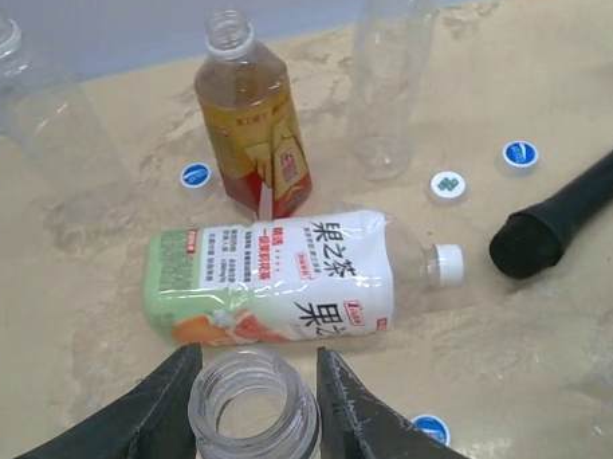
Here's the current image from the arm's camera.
The labelled bottle @ x=279, y=279 measures 8 centimetres across.
The distance separating the white cap @ x=448, y=262 and the labelled bottle @ x=279, y=279 is roughly 12 centimetres.
The estimated length of the labelled bottle @ x=279, y=279 is 22 centimetres.
Measured from the camera, the amber bottle @ x=252, y=126 is 36 centimetres away.
The 3D distance between the black microphone @ x=594, y=191 and the blue cap @ x=196, y=175 comes to 33 centimetres.
Between the blue cap @ x=196, y=175 and the labelled bottle @ x=279, y=279, the nearer to the camera turns out to be the labelled bottle.
